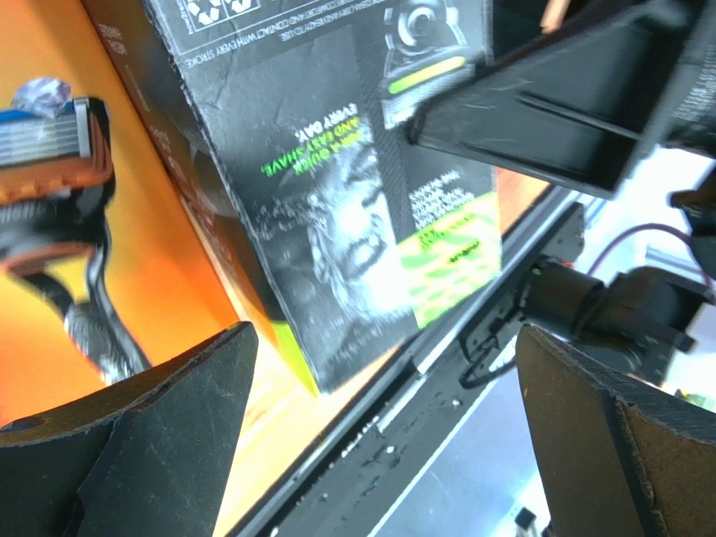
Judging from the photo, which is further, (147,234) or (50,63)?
(147,234)

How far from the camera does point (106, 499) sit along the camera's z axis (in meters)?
0.07

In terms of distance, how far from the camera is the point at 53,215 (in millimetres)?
138

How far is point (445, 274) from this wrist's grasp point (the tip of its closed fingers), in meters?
0.05

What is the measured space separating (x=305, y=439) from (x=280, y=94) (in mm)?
261

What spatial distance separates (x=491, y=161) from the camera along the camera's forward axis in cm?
15.9

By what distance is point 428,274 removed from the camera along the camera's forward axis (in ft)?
0.58

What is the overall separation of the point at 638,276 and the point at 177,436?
39.1 centimetres

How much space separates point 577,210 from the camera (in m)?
0.46

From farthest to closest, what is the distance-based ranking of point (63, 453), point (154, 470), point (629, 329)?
1. point (629, 329)
2. point (154, 470)
3. point (63, 453)

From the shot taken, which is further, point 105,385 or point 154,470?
point 105,385

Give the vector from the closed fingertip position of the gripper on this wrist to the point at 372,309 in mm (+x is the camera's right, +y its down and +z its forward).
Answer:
(-3, -6, 21)

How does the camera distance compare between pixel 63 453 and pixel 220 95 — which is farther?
pixel 220 95

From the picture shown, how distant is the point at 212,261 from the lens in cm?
17.8

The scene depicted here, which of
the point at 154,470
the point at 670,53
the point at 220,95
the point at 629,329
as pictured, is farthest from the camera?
the point at 629,329

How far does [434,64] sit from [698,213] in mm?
179

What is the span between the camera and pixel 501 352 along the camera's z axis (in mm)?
463

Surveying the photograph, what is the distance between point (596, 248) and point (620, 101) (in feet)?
1.28

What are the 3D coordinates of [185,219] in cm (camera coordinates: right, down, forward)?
(-5.7, -1.6, 16.5)

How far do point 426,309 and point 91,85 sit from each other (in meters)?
0.13

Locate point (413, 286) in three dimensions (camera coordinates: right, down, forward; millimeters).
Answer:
(20, 7, 176)

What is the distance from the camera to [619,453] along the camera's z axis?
0.08m

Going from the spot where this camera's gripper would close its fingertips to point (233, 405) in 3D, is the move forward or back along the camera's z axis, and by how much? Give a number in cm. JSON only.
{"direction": "back", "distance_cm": 2.1}

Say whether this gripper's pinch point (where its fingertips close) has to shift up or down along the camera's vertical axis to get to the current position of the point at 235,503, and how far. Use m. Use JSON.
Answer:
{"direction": "down", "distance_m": 0.127}

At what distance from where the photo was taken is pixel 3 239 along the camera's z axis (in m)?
0.13

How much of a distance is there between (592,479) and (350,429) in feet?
0.97

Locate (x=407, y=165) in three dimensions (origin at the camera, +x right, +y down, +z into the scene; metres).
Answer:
(0.016, -0.033, 0.153)
